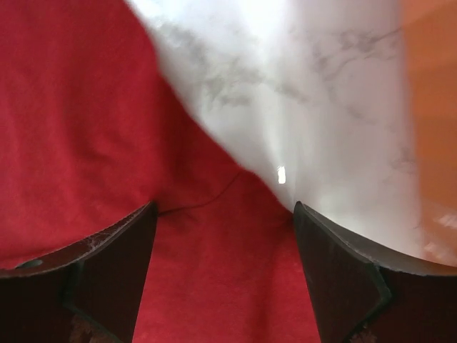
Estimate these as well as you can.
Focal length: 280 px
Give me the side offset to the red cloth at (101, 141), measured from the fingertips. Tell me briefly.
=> From here, 2.6 in to the left.
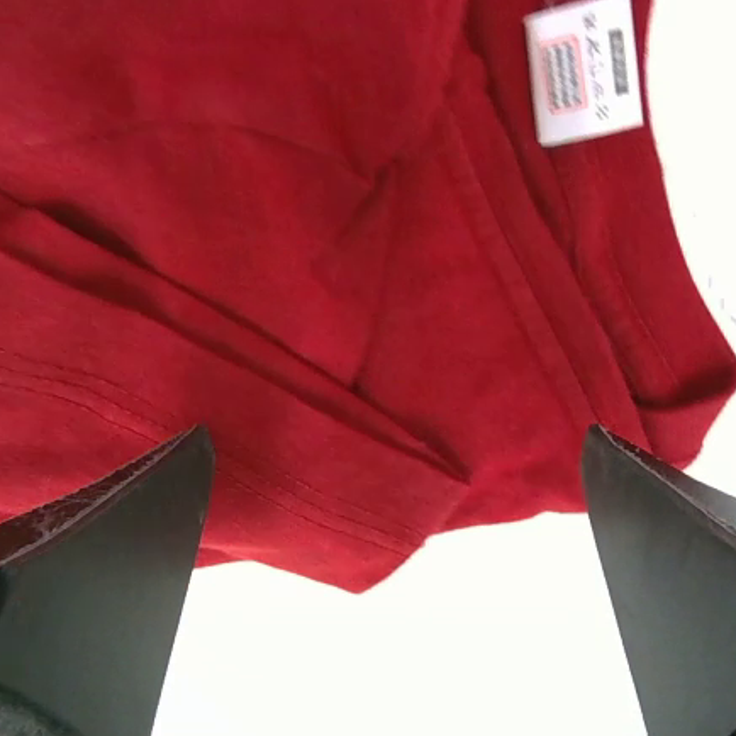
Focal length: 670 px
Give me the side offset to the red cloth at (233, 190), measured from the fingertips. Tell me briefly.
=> From here, 1.3 in to the left.
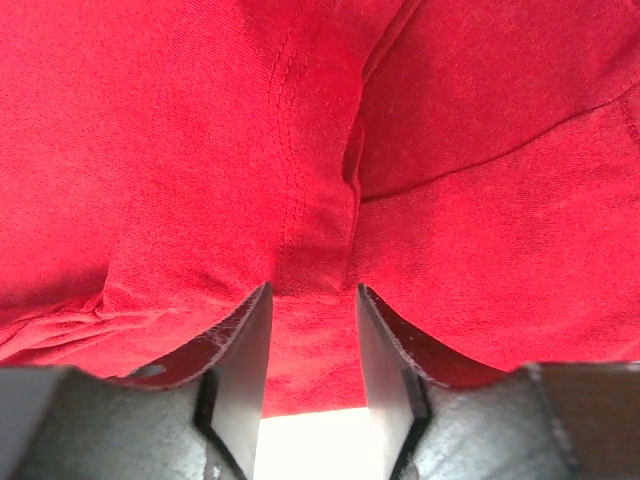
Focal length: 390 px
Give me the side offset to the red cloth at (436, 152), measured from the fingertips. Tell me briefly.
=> From here, 1.7 in to the right.
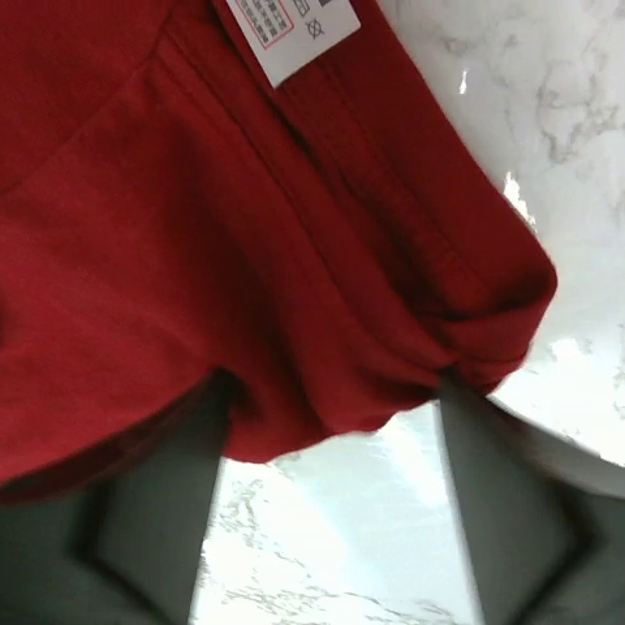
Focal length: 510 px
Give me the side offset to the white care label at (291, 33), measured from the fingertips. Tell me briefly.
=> From here, 0.3 in to the left.
